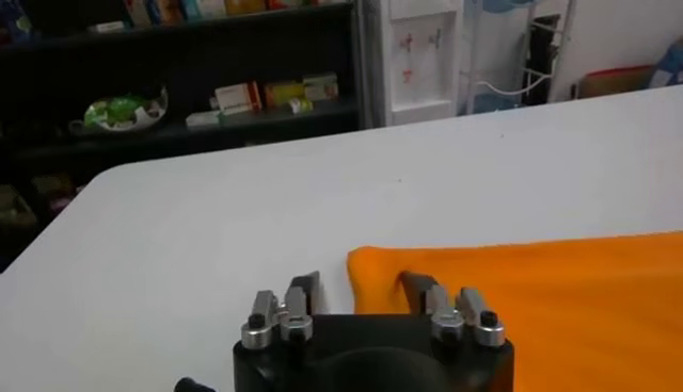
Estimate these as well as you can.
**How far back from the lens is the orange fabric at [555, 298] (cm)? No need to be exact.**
20 centimetres

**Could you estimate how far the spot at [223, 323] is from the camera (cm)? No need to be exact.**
21 centimetres

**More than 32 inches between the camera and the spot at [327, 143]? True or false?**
false

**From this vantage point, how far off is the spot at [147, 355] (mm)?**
194 millimetres

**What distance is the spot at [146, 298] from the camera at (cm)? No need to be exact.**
23 centimetres

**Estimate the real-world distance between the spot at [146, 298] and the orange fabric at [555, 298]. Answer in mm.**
251 millimetres

